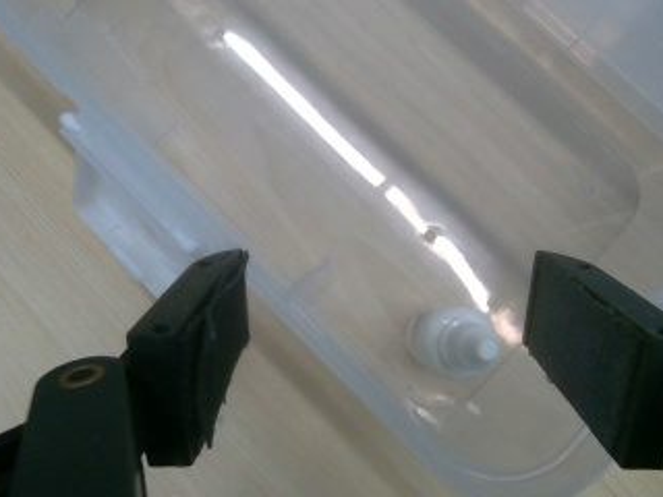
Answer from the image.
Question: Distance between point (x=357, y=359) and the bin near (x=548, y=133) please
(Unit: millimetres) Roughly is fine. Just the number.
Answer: 161

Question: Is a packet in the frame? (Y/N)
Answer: N

